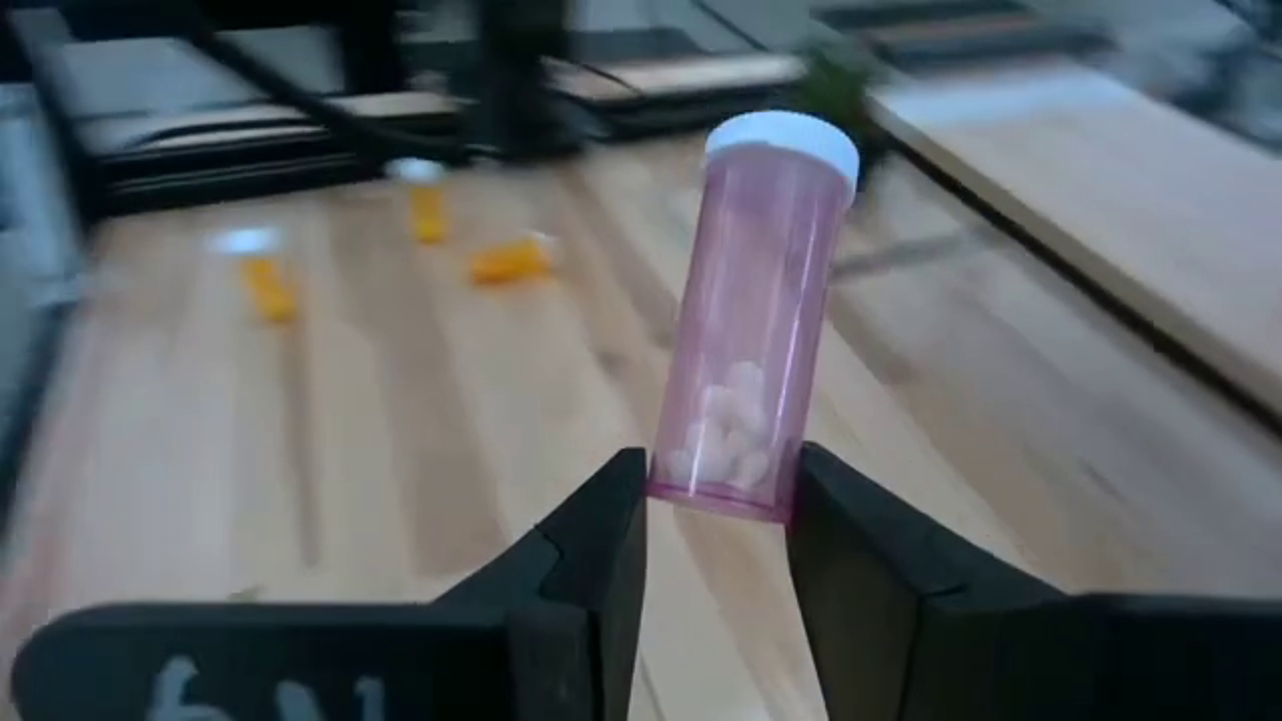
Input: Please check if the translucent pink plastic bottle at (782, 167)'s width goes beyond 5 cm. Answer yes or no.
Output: No.
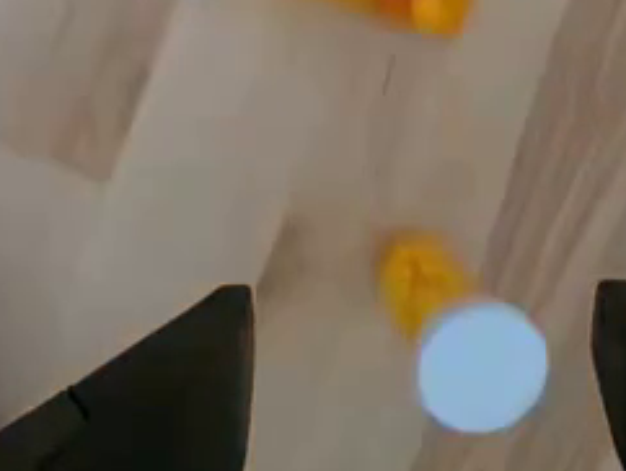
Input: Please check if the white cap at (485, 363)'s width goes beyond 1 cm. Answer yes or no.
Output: Yes.
